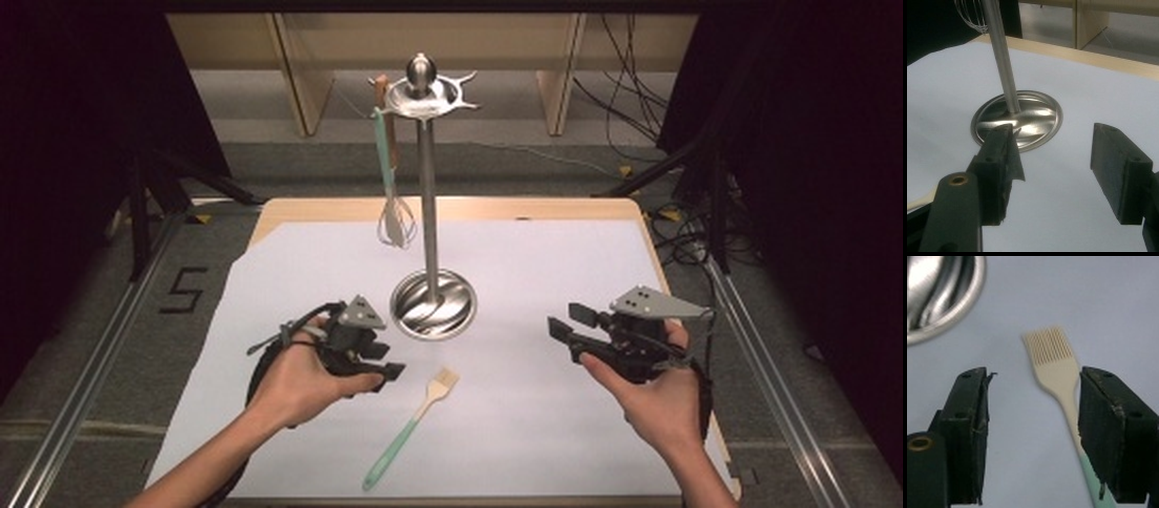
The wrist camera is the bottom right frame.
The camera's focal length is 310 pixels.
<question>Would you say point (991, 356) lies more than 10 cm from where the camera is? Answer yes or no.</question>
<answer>yes</answer>
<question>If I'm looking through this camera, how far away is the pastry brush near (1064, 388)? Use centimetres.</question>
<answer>From the viewpoint of this photo, the pastry brush near (1064, 388) is 21.0 cm away.</answer>
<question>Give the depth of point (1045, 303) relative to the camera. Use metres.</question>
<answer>The distance between the lens and point (1045, 303) is 0.235 m.</answer>
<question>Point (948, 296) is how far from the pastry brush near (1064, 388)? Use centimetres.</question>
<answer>Measured point to point, the pastry brush near (1064, 388) and point (948, 296) are 10.7 cm apart.</answer>
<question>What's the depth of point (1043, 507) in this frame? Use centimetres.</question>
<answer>Looking through the camera, point (1043, 507) is about 18.8 cm away.</answer>
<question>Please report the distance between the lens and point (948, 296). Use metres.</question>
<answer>The distance between the lens and point (948, 296) is 0.221 m.</answer>
